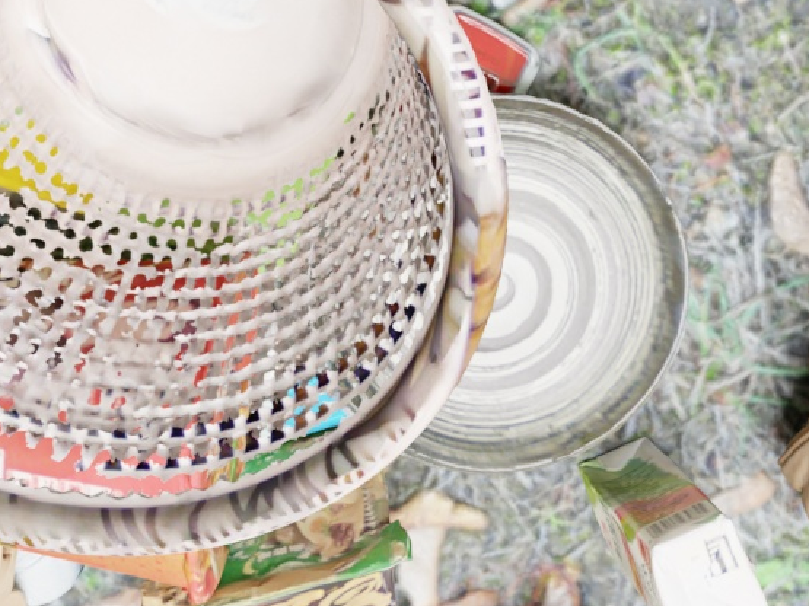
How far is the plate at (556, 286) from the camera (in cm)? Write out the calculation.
Endpoints: (573, 108), (482, 472)
Actual size: about 17.3 cm
Size in pixels = sqrt((573 - 482)^2 + (472 - 108)^2) = 375 px
Focal length: about 1340 px
Depth = focal length * actual size / size in pixels = 1340 * 17.3 / 375 = 61.8 cm
